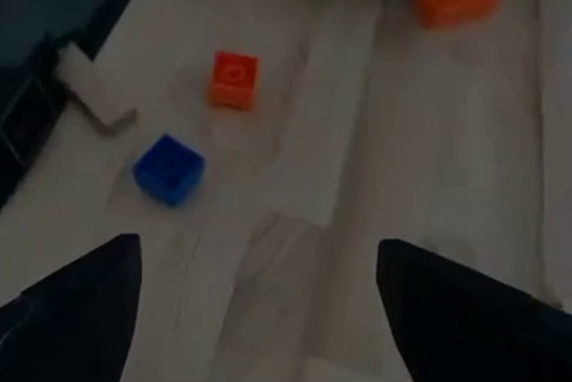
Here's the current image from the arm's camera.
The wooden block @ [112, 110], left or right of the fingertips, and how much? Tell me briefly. It's 8.1 centimeters left.
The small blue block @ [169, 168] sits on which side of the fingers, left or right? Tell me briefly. Left.
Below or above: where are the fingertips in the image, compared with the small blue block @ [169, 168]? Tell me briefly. The fingertips appear below the small blue block @ [169, 168] in the image.
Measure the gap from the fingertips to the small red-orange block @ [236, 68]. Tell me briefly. About 25.0 centimeters from the small red-orange block @ [236, 68].
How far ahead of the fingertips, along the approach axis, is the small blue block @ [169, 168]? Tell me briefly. Estimated 18.3 centimeters.
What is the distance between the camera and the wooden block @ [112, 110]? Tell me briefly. 32.6 centimeters.
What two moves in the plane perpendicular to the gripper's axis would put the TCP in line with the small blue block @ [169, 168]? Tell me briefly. The gripper should go 4.0 centimeters left and 4.7 centimeters down.
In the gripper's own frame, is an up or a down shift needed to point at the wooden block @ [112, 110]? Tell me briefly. Move the gripper down.
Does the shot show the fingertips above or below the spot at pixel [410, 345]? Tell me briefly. In the shot, the fingertips are above the spot at pixel [410, 345].
